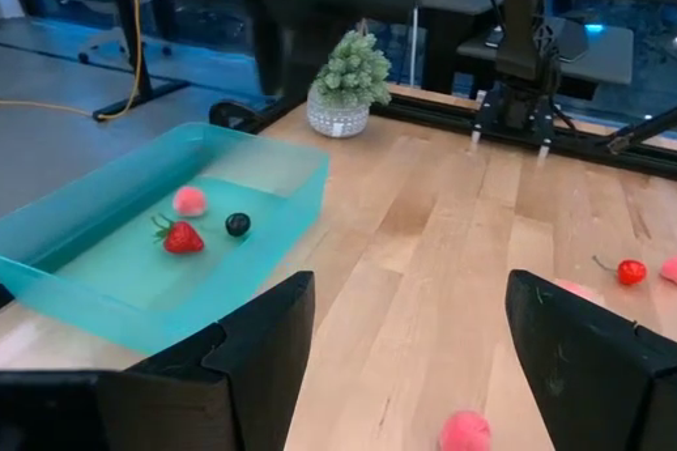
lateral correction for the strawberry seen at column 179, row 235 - left
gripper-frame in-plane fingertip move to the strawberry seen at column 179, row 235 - left by 19 cm / down by 9 cm
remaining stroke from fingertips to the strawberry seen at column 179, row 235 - 27 cm
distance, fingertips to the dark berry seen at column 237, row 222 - 35 cm
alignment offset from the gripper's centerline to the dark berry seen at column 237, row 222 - left by 15 cm / down by 9 cm
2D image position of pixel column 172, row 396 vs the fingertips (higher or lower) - lower
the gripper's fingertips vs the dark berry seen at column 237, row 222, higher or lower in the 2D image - lower
